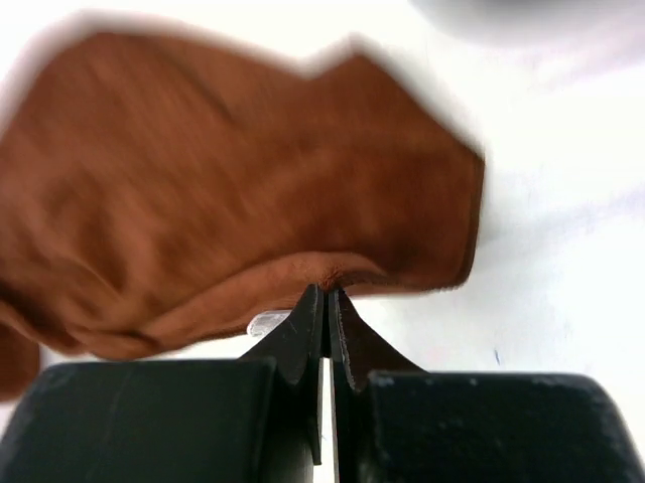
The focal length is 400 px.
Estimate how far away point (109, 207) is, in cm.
27.5
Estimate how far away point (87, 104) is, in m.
0.271
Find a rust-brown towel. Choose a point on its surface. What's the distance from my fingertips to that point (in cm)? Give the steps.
Where the fingertips would meet: at (326, 295), depth ≈ 14.9 cm
Rust-brown towel: at (186, 181), depth ≈ 25.3 cm
Ahead = object depth - fingertip depth = 25.3 - 14.9 = 10.4 cm
Right of the fingertips ≈ -9.1 cm
Down from the fingertips ≈ -6.0 cm
Straight-line distance = √(ahead² + right² + down²) = √(10.4² + (-9.1)² + (-6.0)²) = 15.1 cm
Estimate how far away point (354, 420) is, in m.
0.049
